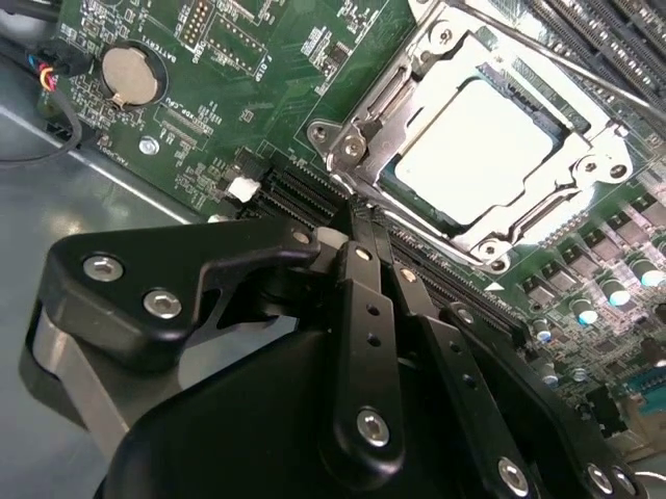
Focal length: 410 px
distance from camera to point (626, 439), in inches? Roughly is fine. 8 in.
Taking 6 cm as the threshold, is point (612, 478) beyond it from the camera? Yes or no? Yes.
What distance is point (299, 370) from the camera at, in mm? 76 mm.
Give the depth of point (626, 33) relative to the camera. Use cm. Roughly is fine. 12 cm.
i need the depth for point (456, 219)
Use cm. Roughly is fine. 16 cm.
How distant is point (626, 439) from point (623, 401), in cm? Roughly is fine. 2 cm.
